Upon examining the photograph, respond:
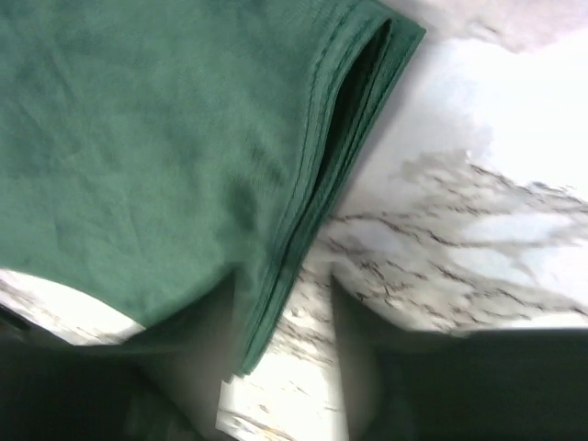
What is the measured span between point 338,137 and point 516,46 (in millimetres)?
49

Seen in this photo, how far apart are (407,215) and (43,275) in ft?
0.865

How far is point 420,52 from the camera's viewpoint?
91 mm

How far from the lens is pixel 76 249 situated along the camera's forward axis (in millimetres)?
227

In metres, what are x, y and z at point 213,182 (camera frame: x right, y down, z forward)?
(-0.033, -0.016, 0.144)

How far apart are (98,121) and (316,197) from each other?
0.098 metres

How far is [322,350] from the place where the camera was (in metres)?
0.083

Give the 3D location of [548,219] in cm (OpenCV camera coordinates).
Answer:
(7.4, -0.1, 10.5)

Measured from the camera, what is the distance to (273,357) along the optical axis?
0.749 feet

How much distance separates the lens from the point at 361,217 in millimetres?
131

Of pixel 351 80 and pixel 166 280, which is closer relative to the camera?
pixel 351 80

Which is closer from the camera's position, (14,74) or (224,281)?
(224,281)

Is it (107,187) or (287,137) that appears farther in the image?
(107,187)

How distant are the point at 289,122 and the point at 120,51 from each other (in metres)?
0.065

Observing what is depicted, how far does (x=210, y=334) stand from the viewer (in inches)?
3.16

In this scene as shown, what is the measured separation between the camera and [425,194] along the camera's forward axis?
115 mm

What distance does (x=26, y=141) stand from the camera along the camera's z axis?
0.177 meters

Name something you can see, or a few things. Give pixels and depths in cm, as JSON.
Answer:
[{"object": "napkin", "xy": [156, 138], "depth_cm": 14.2}]
